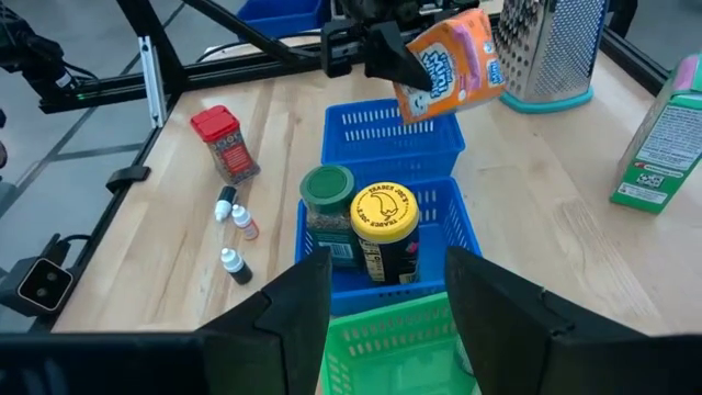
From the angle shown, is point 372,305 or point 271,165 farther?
point 271,165

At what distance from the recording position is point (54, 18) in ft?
12.953

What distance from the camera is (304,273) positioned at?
8.4 cm

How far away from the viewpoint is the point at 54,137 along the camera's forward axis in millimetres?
2287

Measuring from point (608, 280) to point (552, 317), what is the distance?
0.310 metres

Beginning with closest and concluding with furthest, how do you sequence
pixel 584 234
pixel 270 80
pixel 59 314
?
pixel 584 234, pixel 59 314, pixel 270 80

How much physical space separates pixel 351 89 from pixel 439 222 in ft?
1.029

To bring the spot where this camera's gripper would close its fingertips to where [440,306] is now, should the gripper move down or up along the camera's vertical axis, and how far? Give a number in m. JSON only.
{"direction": "down", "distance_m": 0.060}

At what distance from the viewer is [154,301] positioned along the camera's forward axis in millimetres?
363

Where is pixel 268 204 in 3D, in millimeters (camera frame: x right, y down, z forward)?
(-104, 3, 432)

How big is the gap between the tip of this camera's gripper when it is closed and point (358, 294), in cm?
17.1

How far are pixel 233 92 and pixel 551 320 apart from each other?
2.187 ft

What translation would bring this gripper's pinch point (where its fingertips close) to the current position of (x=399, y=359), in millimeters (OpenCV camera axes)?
(27, 108, 176)

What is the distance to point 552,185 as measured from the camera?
1.263 feet

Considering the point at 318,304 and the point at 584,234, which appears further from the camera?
the point at 584,234

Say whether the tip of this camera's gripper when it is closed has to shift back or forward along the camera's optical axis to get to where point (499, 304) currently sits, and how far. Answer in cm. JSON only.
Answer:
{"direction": "back", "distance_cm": 3.6}

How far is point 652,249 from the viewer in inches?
12.51

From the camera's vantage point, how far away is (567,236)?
341 millimetres

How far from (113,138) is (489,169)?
2444mm

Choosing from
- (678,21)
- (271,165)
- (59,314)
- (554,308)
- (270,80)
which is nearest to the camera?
(554,308)

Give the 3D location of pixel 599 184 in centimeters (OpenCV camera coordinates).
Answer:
(26.3, -1.8, 37.6)

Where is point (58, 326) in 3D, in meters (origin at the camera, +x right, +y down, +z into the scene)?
(-0.303, 0.128, 0.360)

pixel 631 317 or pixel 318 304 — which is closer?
pixel 318 304

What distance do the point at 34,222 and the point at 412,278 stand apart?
2.168m

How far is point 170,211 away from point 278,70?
0.333 m

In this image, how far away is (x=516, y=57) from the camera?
459mm

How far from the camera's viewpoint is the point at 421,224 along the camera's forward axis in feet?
1.223
